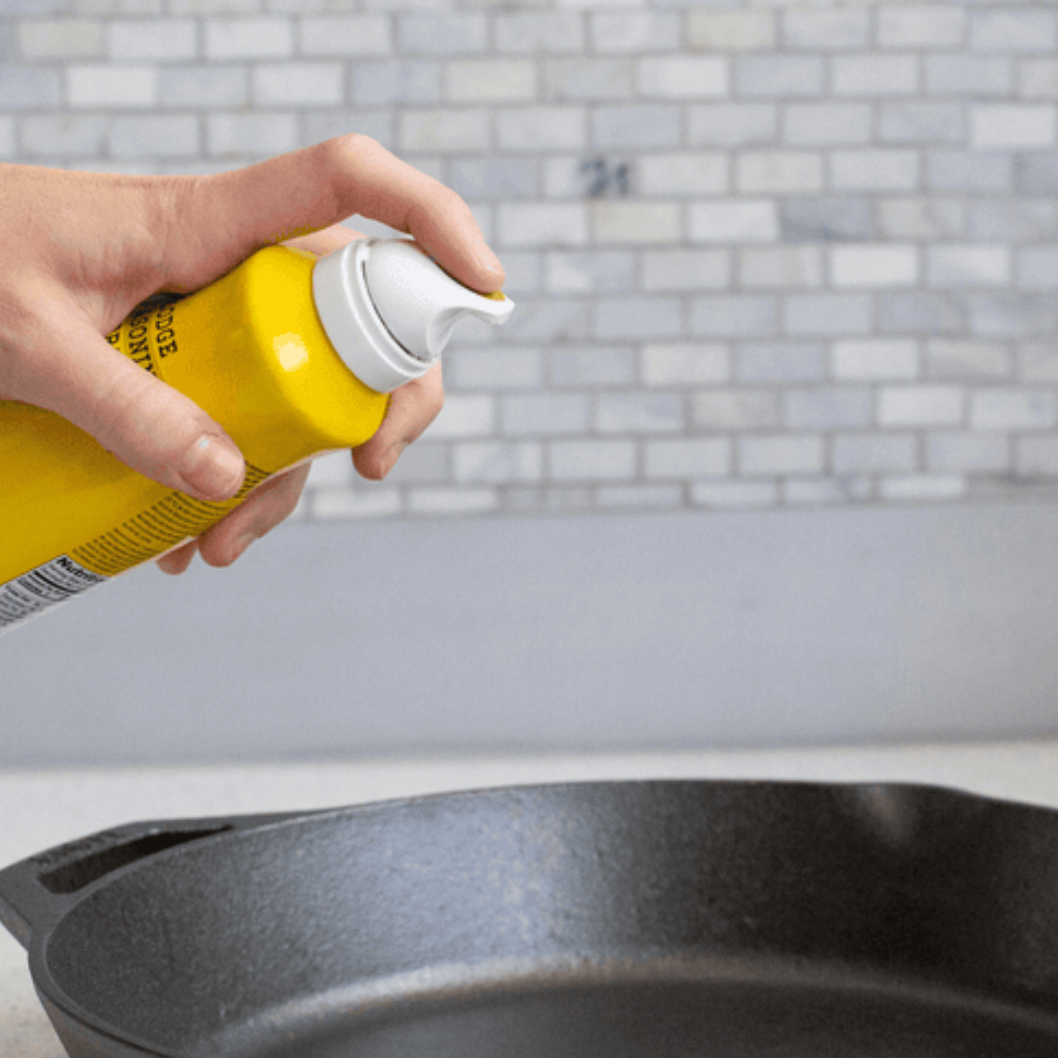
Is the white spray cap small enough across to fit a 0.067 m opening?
yep

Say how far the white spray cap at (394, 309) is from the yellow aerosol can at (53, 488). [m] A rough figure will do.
0.10 m

